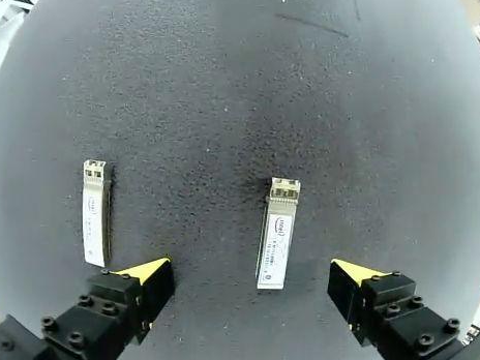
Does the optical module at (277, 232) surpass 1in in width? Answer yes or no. No.
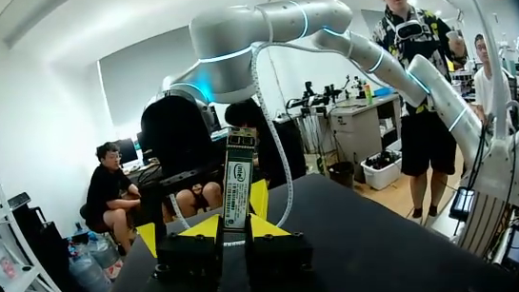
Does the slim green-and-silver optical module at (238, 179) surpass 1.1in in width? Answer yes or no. No.
